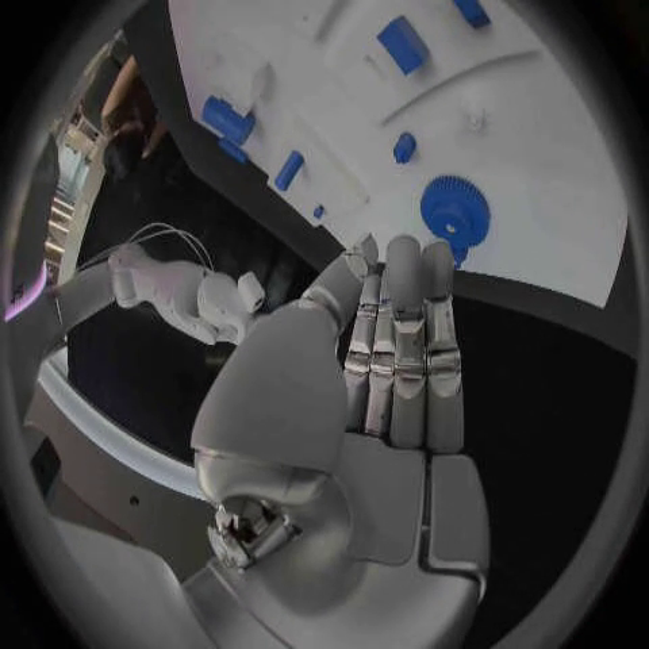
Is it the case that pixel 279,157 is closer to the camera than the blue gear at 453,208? no
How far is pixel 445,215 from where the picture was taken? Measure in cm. approx. 11.9 cm
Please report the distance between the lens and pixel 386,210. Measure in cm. approx. 19.2 cm
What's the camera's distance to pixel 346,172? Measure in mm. approx. 169 mm
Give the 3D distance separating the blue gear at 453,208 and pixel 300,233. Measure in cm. approx. 39.7 cm
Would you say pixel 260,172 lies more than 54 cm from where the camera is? no
